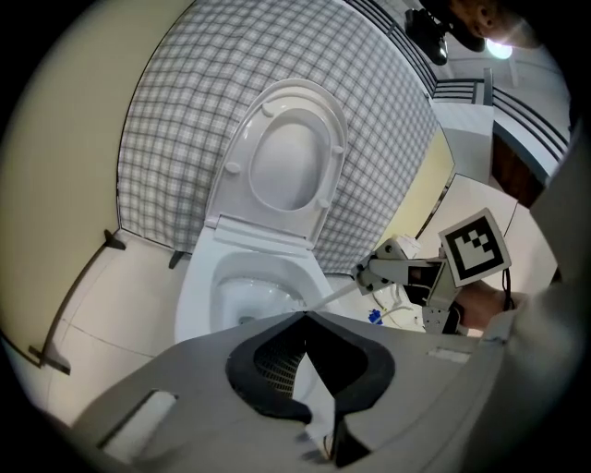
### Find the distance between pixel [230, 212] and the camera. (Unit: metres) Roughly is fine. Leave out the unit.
0.38

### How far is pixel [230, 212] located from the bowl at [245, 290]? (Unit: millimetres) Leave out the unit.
250

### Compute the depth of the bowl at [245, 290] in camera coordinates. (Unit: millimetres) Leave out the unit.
424

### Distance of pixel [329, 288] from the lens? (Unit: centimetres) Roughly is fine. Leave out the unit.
38

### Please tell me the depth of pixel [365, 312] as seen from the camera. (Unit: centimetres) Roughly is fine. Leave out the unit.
97

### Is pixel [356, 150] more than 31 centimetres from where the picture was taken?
Yes.

